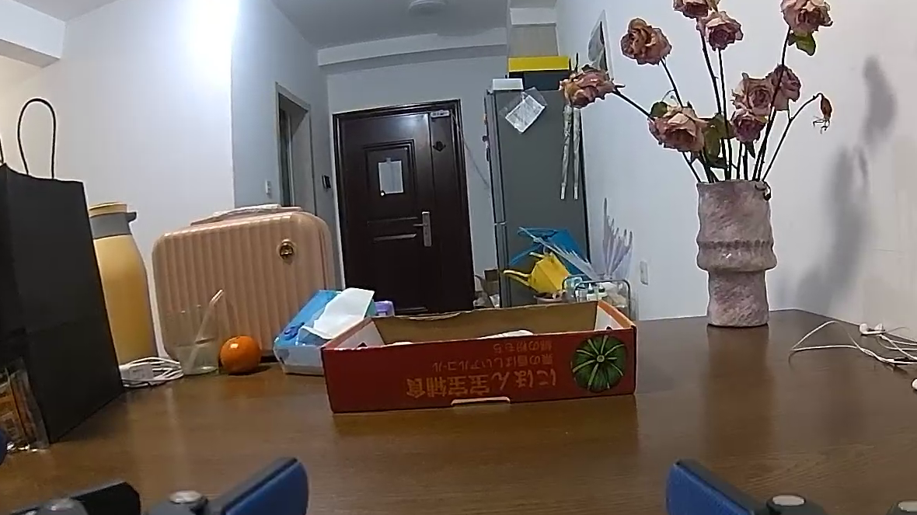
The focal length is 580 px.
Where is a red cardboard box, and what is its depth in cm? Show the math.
Position in the image: (424, 362)
Opposite edges: (324, 366), (635, 346)
Size in pixels = √((635 - 324)² + (366 - 346)²) = 312 px
Physical size ≈ 32.2 cm
Depth = focal length · physical size / size in pixels = 580 · 32.2 / 312 = 59.9 cm
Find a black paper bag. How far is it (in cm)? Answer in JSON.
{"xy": [22, 270], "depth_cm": 49.5}
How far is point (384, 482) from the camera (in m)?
0.422
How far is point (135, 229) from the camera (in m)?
2.894
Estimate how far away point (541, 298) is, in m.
3.259
